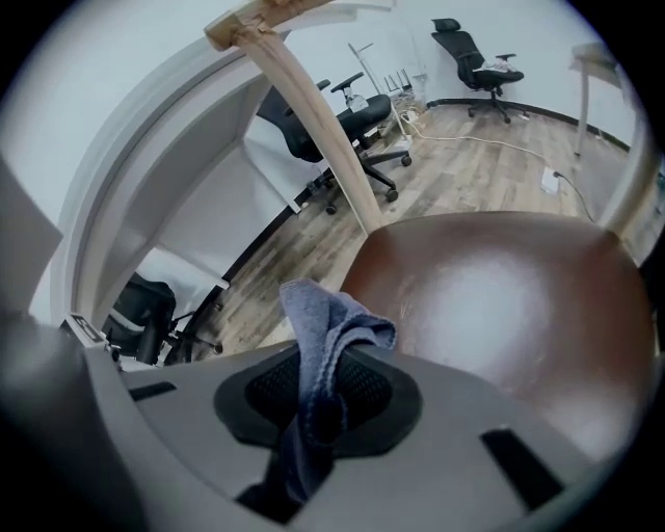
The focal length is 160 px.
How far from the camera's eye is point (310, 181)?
1.252 m

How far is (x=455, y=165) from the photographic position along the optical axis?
0.673 metres

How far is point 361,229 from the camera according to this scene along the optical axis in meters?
0.799

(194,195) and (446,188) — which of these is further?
(194,195)

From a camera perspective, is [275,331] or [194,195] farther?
[194,195]

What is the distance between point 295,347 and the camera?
0.282ft

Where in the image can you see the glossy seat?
(499, 302)

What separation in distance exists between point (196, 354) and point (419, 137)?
266.2 centimetres

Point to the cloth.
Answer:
(324, 331)

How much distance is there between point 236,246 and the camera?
47.03 inches

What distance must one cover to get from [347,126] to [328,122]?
2.220 feet

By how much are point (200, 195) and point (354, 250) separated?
109.5 centimetres

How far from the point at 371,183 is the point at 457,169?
1.775 feet

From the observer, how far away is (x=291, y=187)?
120.2 cm

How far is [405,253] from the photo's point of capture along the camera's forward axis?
15.2 cm

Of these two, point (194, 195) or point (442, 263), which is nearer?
point (442, 263)

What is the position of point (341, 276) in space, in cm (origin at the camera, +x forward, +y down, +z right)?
(70.7, 4.9, 7.4)

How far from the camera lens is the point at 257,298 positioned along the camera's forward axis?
961mm

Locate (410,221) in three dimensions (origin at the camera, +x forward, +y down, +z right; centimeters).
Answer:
(16.8, -5.2, 10.1)
